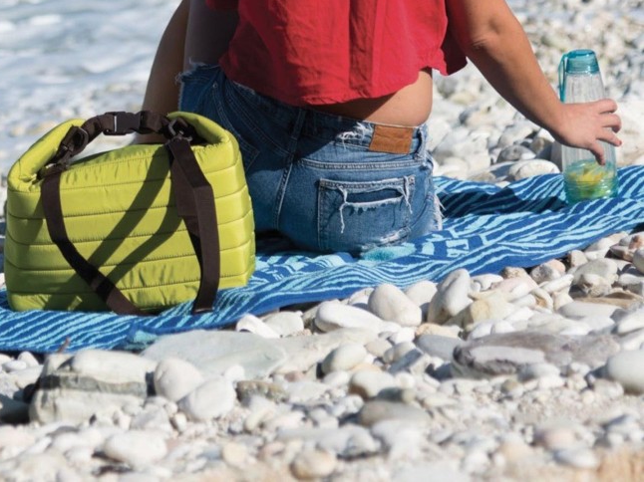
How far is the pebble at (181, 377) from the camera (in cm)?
487.9
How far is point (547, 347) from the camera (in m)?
4.82
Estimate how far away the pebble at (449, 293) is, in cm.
552.0
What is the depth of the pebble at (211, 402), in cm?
473.8
